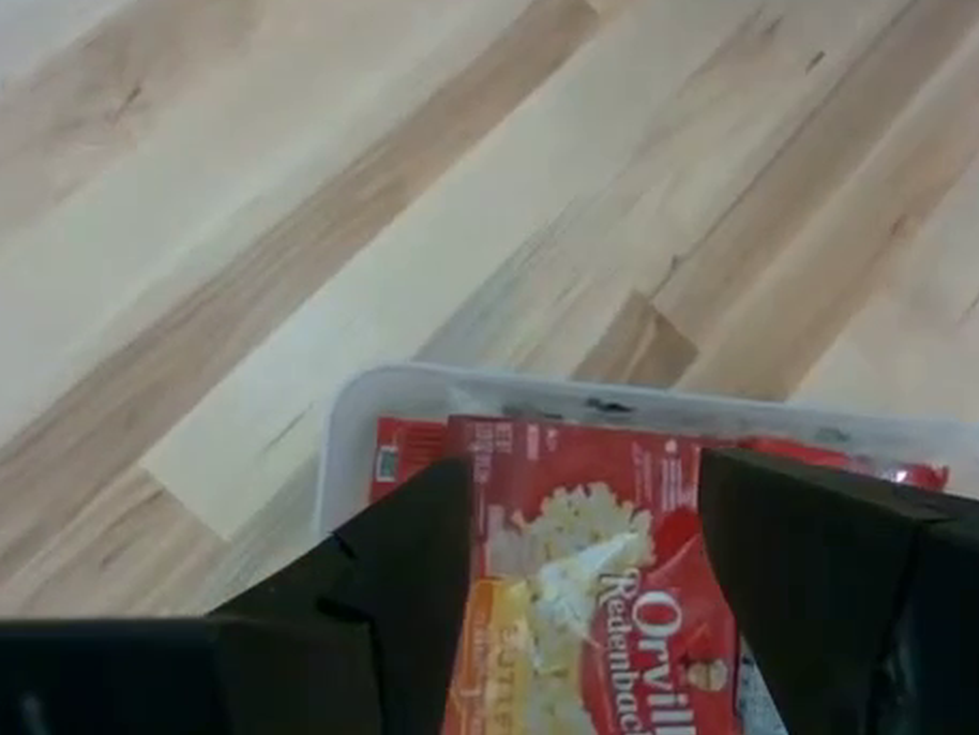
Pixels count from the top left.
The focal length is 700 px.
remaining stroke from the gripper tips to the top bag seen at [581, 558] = 9.7 cm
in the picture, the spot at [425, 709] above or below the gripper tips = below
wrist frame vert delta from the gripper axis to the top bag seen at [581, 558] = down by 8.5 cm
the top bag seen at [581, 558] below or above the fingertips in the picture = below
